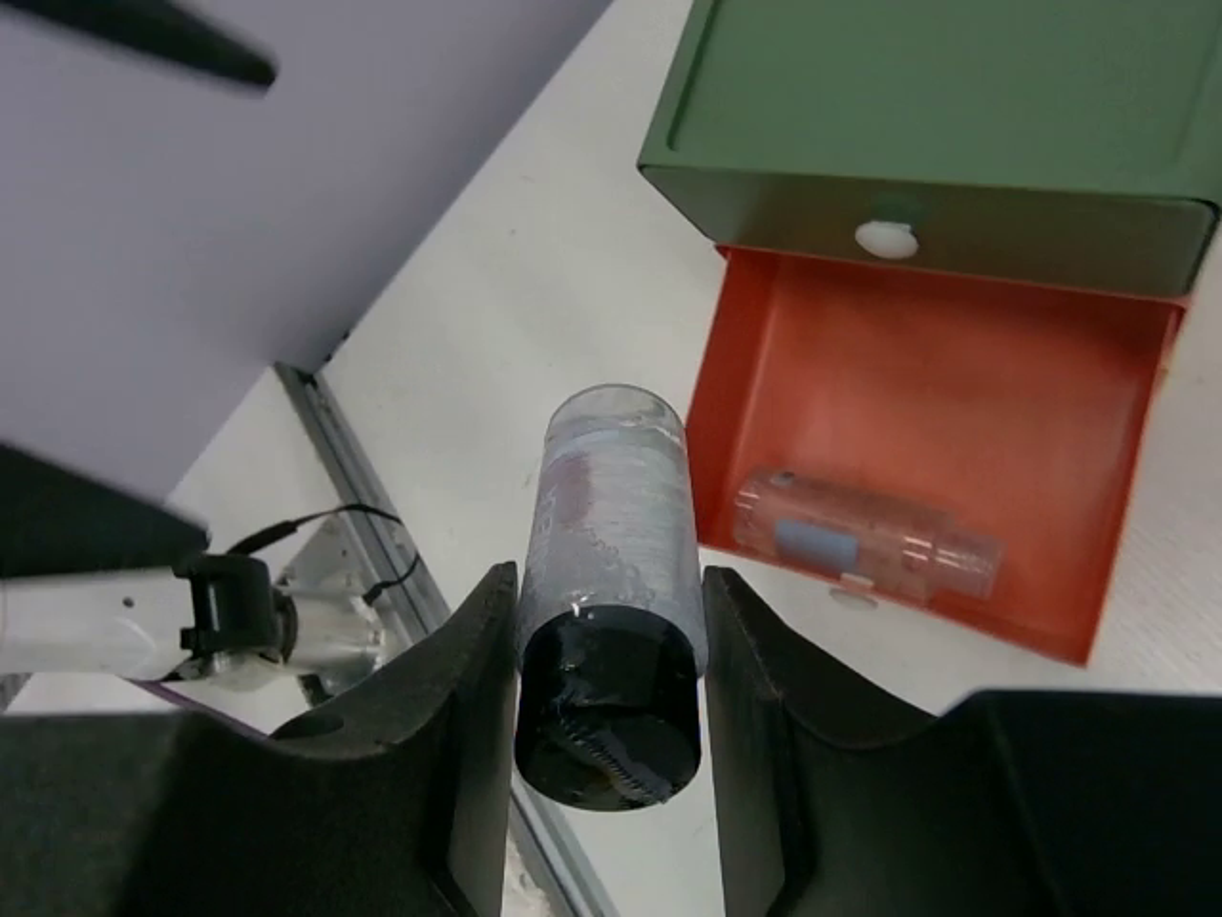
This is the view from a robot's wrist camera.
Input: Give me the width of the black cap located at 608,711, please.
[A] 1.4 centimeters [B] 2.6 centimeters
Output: B
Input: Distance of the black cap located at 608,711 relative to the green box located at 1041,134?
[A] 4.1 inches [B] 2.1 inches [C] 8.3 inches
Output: C
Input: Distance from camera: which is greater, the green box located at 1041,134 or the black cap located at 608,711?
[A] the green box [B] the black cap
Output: A
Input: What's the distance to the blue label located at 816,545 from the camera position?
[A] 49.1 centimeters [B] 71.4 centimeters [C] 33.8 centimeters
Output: C
